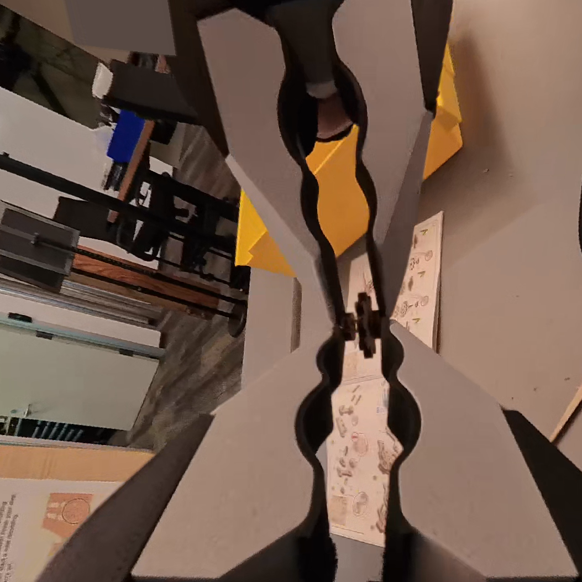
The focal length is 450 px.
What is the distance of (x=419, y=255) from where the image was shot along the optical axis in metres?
0.429

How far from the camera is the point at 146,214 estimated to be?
2.060 meters

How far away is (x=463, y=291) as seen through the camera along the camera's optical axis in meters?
0.363

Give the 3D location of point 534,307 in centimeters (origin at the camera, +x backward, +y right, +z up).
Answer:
(-29.7, 17.5, -1.3)

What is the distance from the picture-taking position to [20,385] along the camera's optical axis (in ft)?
13.819

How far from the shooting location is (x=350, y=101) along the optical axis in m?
0.162

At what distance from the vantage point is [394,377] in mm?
101

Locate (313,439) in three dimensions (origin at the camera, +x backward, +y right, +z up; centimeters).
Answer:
(-9.9, 0.6, -3.5)

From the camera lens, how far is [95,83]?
228.0 centimetres

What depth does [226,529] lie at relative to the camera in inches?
2.67

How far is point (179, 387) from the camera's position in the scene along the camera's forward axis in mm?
3685
